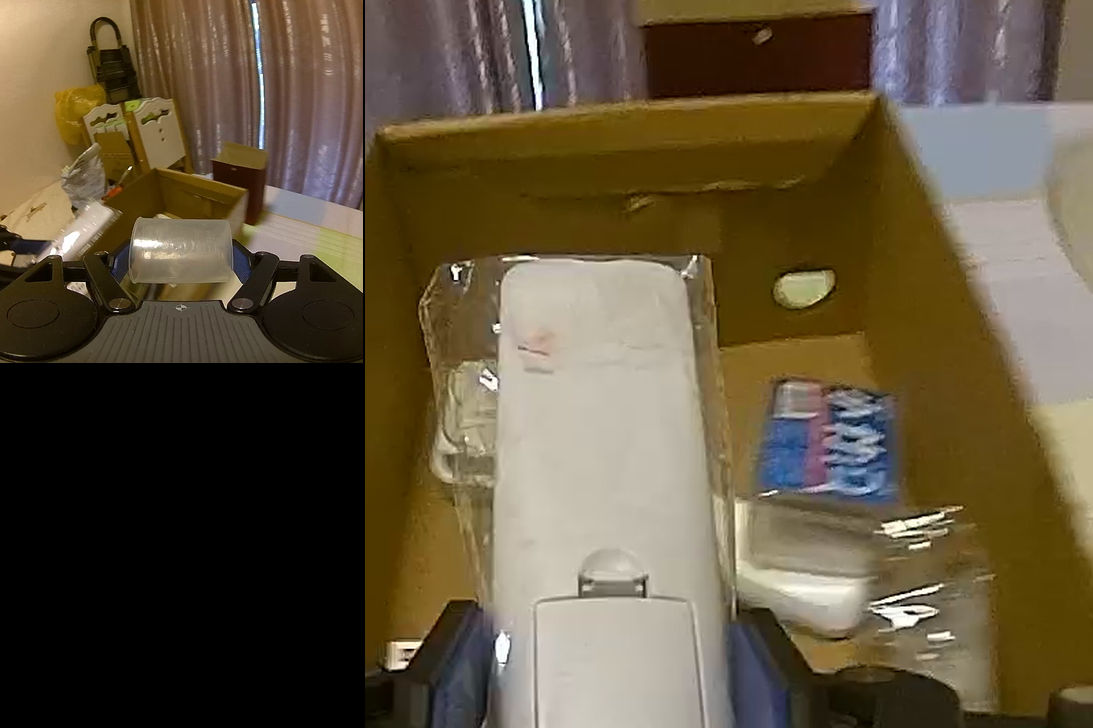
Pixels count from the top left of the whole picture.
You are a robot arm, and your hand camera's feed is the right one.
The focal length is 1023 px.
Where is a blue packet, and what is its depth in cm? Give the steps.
Location: (831, 443)
Edges: (761, 434), (895, 448)
Apparent size = √((895 - 761)² + (448 - 434)²) = 135 px
Physical size ≈ 5.1 cm
Distance = focal length × physical size / apparent size = 1023 × 5.1 / 135 = 38.6 cm
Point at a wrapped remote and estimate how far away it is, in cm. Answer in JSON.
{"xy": [606, 467], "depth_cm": 16.8}
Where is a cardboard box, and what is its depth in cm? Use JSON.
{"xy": [968, 385], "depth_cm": 30.5}
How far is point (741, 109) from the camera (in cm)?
39.2
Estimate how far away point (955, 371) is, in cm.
31.7
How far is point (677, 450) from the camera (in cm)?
17.2
